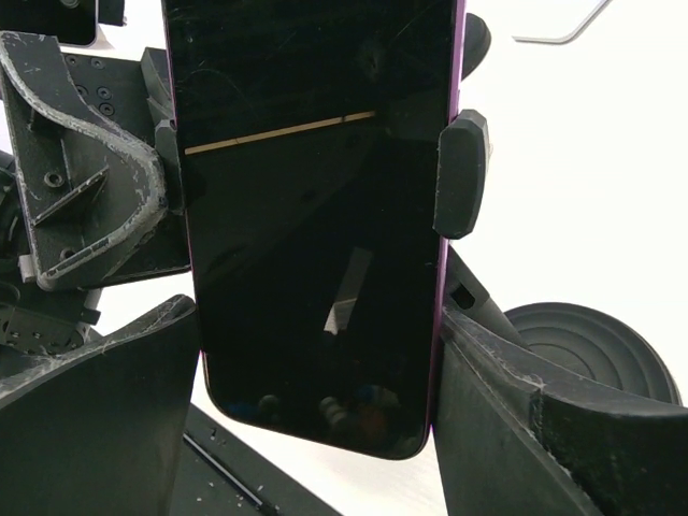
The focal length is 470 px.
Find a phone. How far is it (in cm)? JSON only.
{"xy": [316, 81], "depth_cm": 8.7}
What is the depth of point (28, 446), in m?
0.062
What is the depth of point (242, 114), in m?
0.094
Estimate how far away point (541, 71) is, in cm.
38.7
